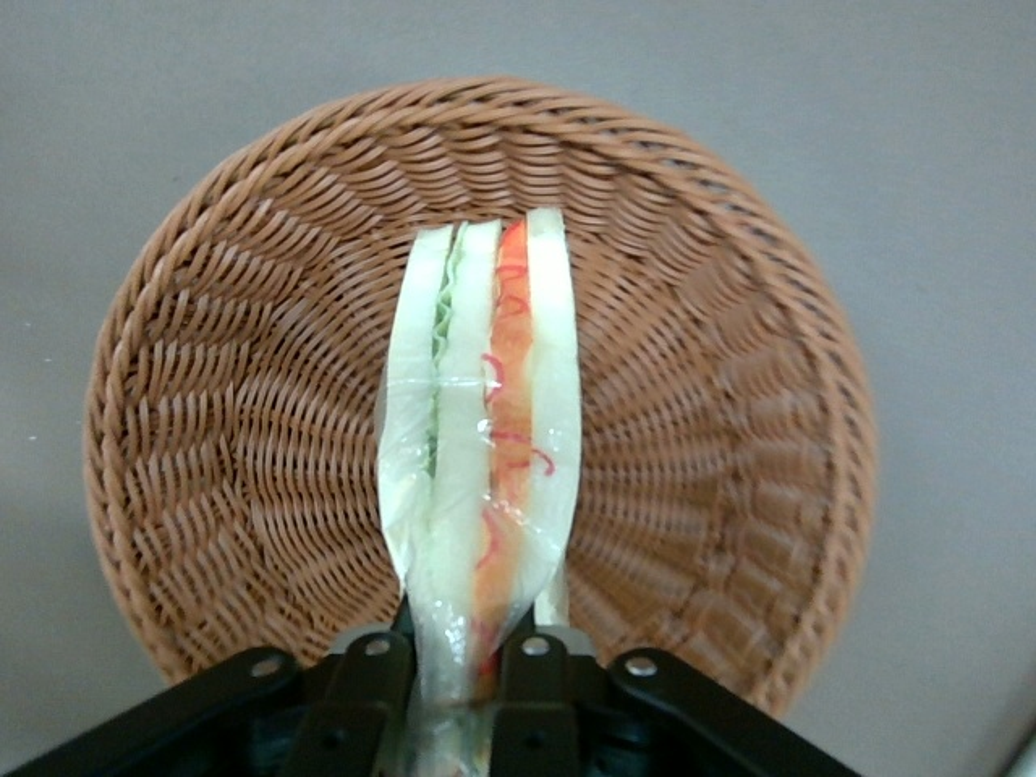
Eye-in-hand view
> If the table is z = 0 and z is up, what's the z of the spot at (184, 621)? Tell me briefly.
Its height is 4.5 centimeters.
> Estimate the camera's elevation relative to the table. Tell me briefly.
The camera is at 27.5 centimeters.
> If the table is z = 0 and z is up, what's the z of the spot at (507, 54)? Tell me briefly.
Its height is 0.0 centimeters.
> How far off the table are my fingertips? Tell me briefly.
I'd estimate 12.4 centimeters.
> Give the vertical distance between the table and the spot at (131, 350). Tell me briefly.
It's 5.4 centimeters up.
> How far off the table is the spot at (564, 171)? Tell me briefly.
Its height is 4.0 centimeters.
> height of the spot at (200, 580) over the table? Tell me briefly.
It's 3.5 centimeters up.
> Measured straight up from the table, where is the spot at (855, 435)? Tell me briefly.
It's 5.9 centimeters up.
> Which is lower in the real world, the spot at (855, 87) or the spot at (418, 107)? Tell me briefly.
It's the spot at (855, 87).
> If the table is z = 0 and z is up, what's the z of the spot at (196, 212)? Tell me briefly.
It's 5.5 centimeters up.
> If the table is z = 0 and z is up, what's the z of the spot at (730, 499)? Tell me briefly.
It's 1.7 centimeters up.
